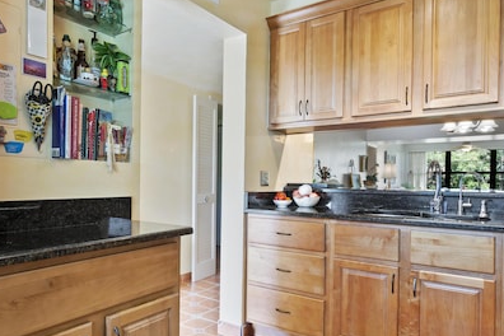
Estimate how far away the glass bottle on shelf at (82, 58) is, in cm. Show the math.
Opposite edges: (78, 39), (80, 76)
True span ≈ 16.8 cm
Apparent span = √((80 − 78)² + (76 − 39)²) = 37 px
Focal length ≈ 370 px
Distance = focal length × true span / apparent span = 370 × 16.8 / 37 = 168.0 cm
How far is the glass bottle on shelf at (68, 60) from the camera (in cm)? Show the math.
Opposite edges: (68, 34), (66, 80)
True span ≈ 19.9 cm
Apparent span = √((68 − 66)² + (80 − 34)²) = 46 px
Distance = focal length × true span / apparent span = 370 × 19.9 / 46 = 160.1 cm
